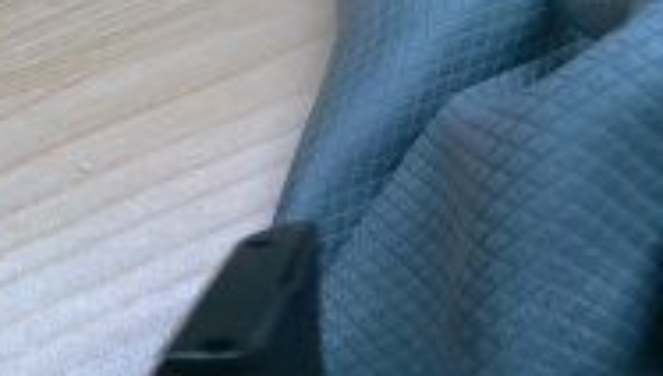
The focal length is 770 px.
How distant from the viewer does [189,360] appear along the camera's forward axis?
0.070 meters

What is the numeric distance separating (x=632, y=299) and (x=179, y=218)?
0.083m

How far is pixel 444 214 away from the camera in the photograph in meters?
0.095

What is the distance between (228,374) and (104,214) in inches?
3.05

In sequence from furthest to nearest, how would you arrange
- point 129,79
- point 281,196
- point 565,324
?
1. point 129,79
2. point 281,196
3. point 565,324

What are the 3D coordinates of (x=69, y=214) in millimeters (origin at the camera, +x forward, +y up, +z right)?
(140, -5, -45)

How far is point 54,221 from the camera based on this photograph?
0.139 m

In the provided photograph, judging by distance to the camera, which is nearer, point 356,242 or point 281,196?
point 356,242

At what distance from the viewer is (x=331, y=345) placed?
0.333ft

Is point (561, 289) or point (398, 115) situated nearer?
point (561, 289)

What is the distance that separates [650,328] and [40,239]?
0.331 feet

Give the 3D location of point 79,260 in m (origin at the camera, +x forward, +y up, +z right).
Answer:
(0.135, -0.013, -0.042)

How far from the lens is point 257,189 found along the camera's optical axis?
0.470 ft

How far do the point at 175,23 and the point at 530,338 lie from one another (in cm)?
11.1

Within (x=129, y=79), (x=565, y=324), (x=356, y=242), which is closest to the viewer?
(x=565, y=324)

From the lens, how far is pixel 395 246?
0.331 ft

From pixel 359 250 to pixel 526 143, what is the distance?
0.098ft

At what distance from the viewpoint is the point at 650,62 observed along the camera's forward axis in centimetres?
8.4

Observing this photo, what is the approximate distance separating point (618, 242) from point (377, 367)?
0.034 m

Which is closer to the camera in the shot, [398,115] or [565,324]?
[565,324]

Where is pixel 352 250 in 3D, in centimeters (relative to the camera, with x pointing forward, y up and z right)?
(10.6, -0.9, 0.3)

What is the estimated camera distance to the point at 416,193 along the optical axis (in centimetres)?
10.1

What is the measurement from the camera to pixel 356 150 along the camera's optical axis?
0.386ft
